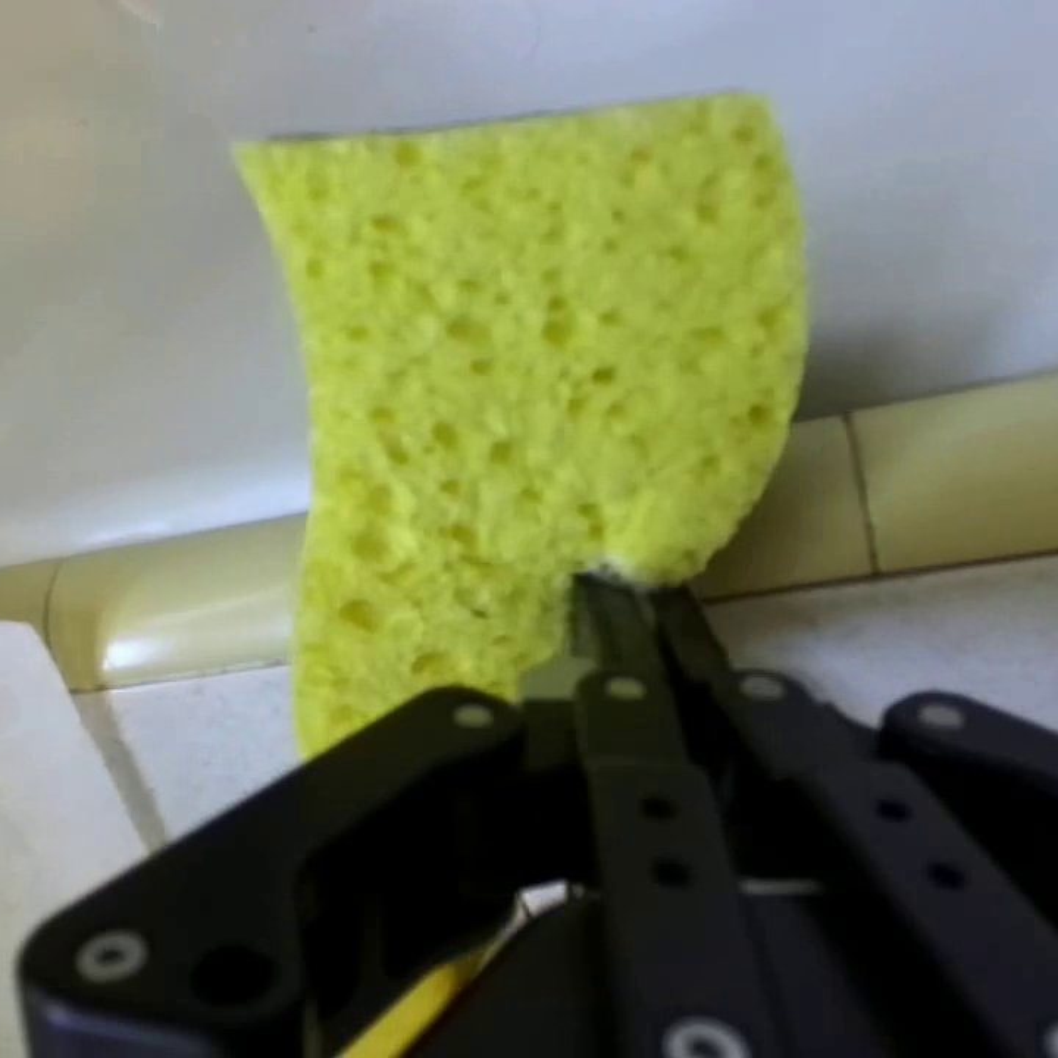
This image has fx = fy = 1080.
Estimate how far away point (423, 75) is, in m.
0.302
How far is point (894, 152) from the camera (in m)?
0.283
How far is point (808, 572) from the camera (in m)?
0.170
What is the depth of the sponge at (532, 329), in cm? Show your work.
True size ≈ 7.3 cm
Endpoints: (511, 120), (565, 636)
Size in pixels = √((565 − 511)² + (636 − 120)²) = 519 px
Depth = focal length × true size ÷ size in pixels = 1080 × 7.3 ÷ 519 = 15.2 cm
